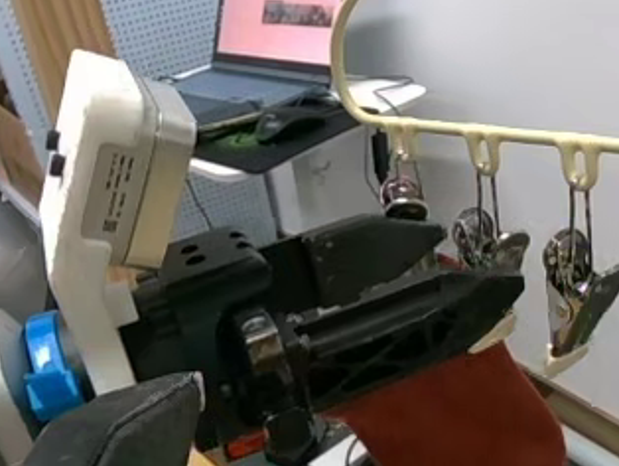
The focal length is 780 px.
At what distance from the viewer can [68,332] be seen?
0.20 m

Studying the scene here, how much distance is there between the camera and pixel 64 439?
0.265 ft

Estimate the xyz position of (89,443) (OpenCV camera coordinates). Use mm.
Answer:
(-22, 21, 78)

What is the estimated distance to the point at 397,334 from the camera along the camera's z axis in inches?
7.97

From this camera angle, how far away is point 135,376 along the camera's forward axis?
0.19 metres

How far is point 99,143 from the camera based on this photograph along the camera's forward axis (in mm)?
166

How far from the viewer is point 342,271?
0.23 meters

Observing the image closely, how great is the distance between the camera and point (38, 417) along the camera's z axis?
0.653ft

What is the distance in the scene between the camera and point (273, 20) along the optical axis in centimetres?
135.2

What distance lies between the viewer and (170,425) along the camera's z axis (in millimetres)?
94

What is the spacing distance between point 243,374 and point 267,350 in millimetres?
13

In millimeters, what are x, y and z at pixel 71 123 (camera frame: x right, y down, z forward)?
(-50, -23, 174)

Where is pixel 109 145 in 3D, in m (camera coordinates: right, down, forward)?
(-0.041, -0.018, 0.167)
